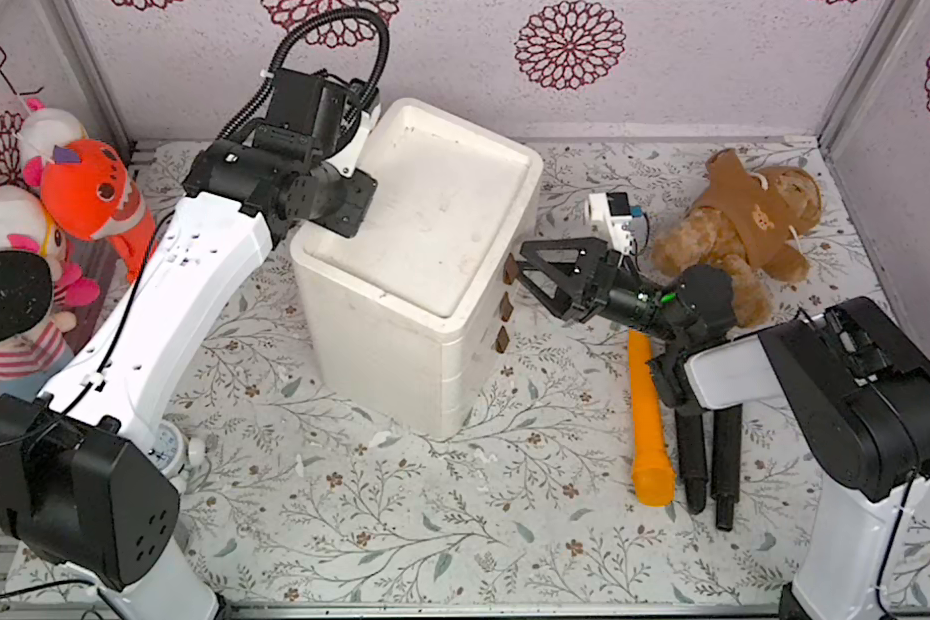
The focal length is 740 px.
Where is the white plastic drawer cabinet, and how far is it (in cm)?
(406, 314), 73.4 cm
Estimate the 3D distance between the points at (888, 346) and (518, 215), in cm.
37.9
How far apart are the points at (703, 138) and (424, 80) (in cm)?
49.1
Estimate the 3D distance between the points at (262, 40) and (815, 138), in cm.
93.5
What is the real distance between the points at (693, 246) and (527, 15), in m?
0.418
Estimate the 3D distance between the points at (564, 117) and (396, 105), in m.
0.448
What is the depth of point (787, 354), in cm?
55.8
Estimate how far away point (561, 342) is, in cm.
100.5
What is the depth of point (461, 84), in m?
1.209
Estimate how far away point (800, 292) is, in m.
1.061
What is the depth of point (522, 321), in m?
1.028
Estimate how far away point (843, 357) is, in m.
0.594
